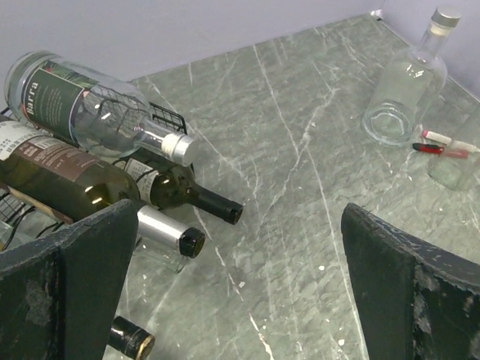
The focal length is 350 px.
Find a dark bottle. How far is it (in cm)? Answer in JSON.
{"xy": [57, 177], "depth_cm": 34.3}
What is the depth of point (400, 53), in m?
0.54
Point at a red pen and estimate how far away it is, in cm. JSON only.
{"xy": [432, 149], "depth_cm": 61.6}
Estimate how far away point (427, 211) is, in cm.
54.9
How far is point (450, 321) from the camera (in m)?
0.07
